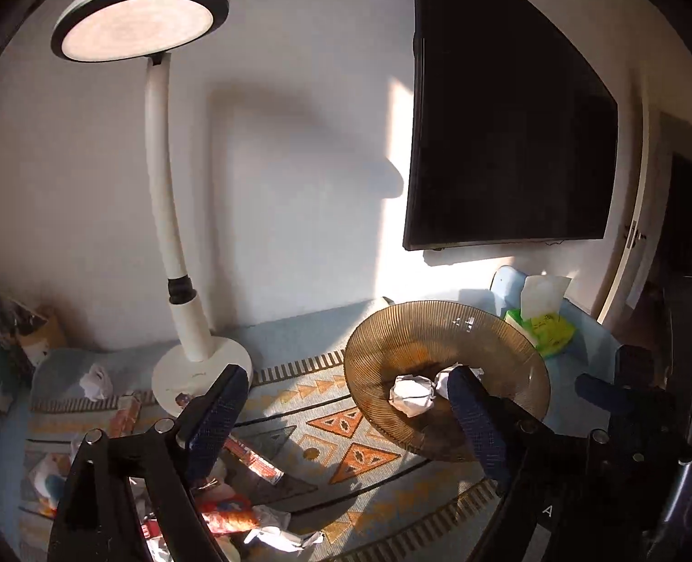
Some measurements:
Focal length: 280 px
(1) In this picture, how far from the camera is pixel (363, 347), in inches?
Solution: About 14.5in
(2) Which lies at the greater depth: pixel (507, 405) or pixel (460, 317)?
Solution: Pixel (460, 317)
(3) Where along the depth axis is pixel (236, 117), counting from the camera, in inches?
Solution: About 12.3in
(4) Pixel (542, 268) vs pixel (266, 354): is the first one farther from the camera?
Solution: Yes
(5) How far away does pixel (398, 77) sit from the point where this was shot, in inches?
Solution: About 14.2in
